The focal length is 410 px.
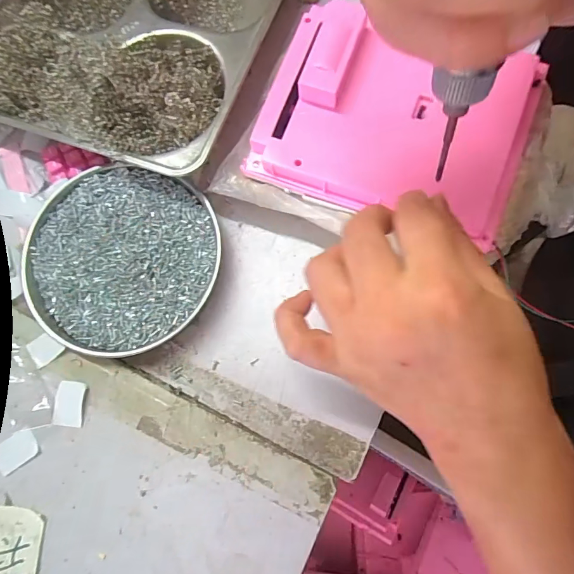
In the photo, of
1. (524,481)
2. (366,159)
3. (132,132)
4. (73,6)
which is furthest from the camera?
(73,6)

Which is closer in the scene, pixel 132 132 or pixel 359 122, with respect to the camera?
pixel 359 122

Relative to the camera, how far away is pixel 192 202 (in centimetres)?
29.7

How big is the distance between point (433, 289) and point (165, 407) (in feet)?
0.639

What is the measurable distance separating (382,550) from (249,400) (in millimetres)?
494

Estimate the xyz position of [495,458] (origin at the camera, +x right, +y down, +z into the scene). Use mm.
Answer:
(87, 71, 171)

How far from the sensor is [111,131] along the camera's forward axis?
27.9 cm

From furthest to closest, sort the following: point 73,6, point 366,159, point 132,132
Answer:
1. point 73,6
2. point 132,132
3. point 366,159

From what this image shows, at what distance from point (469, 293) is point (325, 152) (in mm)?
134

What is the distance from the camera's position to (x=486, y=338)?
15.9 centimetres

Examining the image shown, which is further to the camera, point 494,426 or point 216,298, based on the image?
point 216,298

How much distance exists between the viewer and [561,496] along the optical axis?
0.165 metres

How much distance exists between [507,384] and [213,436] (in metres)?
0.179

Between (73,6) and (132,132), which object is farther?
(73,6)

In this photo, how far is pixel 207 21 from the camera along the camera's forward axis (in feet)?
1.100

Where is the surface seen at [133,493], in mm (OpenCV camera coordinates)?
(-98, 132, 264)

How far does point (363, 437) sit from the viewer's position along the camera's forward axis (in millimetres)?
265

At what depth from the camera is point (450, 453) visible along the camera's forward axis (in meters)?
0.183

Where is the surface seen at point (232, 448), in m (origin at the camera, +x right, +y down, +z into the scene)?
(-0.035, 0.104, 0.263)

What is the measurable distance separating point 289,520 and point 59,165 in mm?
303

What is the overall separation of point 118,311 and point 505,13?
0.261m

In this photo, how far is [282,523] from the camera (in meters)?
0.252

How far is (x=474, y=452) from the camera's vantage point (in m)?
0.176
